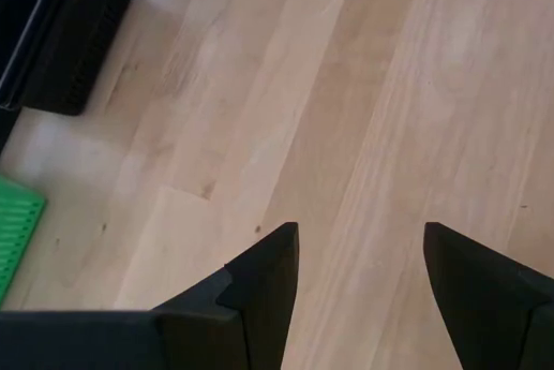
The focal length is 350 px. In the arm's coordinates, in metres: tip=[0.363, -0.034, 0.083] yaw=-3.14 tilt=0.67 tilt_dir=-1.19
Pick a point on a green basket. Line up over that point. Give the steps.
Green basket: at (13, 205)
Where the gripper would land: (395, 256)
Error right in the image ~ -0.300 m
Error up in the image ~ 0.043 m
Image right, in the arm's axes = (cos(yaw), sin(yaw)) = (cos(-3.14), sin(-3.14)) = (-1.000, -0.002)
Image up, in the arm's axes = (-sin(yaw), cos(yaw)) = (0.002, -1.000)
Move = error right * image right + error up * image up = -0.300 * (-1.000, -0.002) + 0.043 * (0.002, -1.000) = (0.300, -0.042) m
Target = tip + move = (0.363, -0.034) + (0.300, -0.042) = (0.663, -0.076) m
Distance to move = sqrt(0.300**2 + (-0.042)**2) = 0.303 m
Lined up before the move (within 0.02 m)? 0.303 >= 0.02, so no
